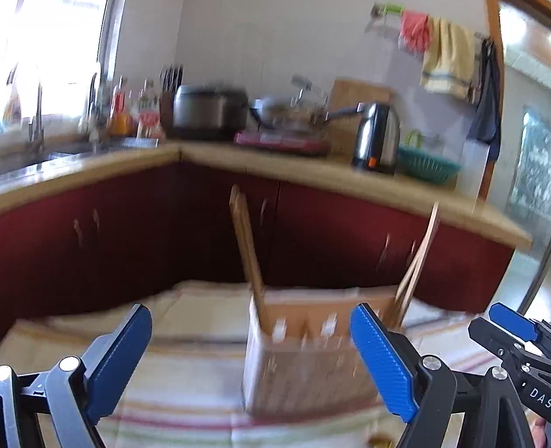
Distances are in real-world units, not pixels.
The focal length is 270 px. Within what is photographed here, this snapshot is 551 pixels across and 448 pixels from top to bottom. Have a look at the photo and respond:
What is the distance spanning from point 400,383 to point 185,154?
85.9 centimetres

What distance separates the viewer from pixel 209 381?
0.290 metres

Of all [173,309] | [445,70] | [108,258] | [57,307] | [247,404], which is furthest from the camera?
[445,70]

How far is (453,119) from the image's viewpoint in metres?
0.936

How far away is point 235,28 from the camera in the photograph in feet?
3.783

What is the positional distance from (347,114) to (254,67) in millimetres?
708

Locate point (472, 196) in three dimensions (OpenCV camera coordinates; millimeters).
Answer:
(767, -115, 838)

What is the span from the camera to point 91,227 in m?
0.549

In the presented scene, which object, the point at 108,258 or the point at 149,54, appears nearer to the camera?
the point at 108,258

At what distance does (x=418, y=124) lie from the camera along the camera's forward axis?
39.85 inches

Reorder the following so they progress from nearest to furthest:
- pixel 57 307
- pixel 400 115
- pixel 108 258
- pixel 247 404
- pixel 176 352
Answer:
pixel 247 404, pixel 176 352, pixel 57 307, pixel 108 258, pixel 400 115

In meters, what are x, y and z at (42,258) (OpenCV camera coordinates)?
(-0.503, 0.071, 0.420)

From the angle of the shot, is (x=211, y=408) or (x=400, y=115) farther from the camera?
(x=400, y=115)

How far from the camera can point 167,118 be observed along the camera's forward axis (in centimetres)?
98.8

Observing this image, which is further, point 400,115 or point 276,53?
point 276,53

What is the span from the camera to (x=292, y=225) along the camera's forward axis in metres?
0.758

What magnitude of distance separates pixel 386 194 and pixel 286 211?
0.277m

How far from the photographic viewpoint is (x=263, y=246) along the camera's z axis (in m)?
0.817

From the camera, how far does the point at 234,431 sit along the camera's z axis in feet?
0.756

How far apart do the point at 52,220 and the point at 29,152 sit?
0.477m

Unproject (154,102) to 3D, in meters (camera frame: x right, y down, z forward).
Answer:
(-0.507, -0.532, 0.994)

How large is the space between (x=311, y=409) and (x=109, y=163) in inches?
25.53

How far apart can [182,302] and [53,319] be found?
0.814 feet
